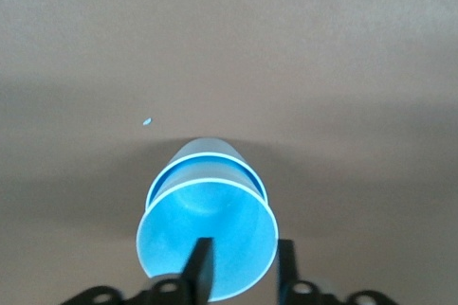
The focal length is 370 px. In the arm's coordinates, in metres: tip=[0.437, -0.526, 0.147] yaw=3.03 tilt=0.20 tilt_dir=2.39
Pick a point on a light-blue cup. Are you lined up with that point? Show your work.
Light-blue cup: at (206, 194)
Spot straight below the gripper: (228, 183)
Gap right in the image ≈ -0.017 m
Gap up in the image ≈ -0.009 m
Image right, in the arm's axes = (cos(yaw), sin(yaw)) = (cos(3.03), sin(3.03)) = (-0.994, 0.111)
Image up, in the arm's axes = (-sin(yaw), cos(yaw)) = (-0.111, -0.994)
Move = gap right · image right + gap up · image up = -0.017 · (-0.994, 0.111) + (-0.009) · (-0.111, -0.994) = (0.018, 0.007) m
Goal = tip + move = (0.437, -0.526) + (0.018, 0.007) = (0.455, -0.519) m
Length of the move = √(0.018² + 0.007²) = 0.019 m
Lined up (within 0.02 m)? 0.019 < 0.02, so yes
